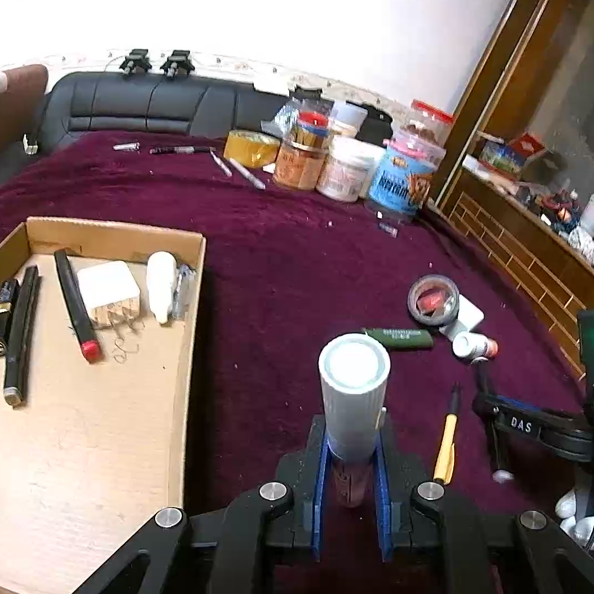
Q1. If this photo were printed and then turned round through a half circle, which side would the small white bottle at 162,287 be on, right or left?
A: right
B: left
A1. A

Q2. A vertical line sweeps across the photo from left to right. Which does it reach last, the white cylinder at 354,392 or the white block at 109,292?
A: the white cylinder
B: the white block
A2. A

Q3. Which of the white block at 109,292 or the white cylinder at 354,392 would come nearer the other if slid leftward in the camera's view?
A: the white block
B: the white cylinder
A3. B

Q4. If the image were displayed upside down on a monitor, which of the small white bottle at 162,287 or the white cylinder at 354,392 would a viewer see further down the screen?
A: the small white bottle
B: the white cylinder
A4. A

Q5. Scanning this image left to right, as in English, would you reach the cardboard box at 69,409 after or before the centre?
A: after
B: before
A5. B

